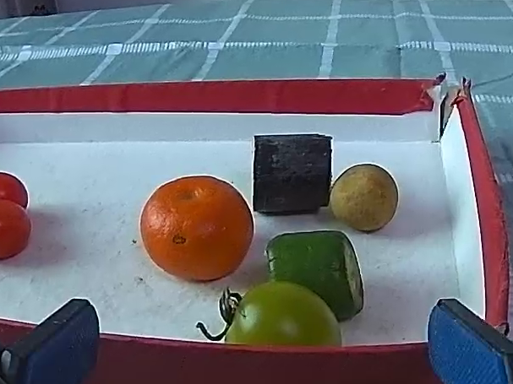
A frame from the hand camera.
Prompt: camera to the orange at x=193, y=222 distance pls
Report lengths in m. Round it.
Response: That's 0.24 metres.

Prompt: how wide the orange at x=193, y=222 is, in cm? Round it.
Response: It's about 5 centimetres across.

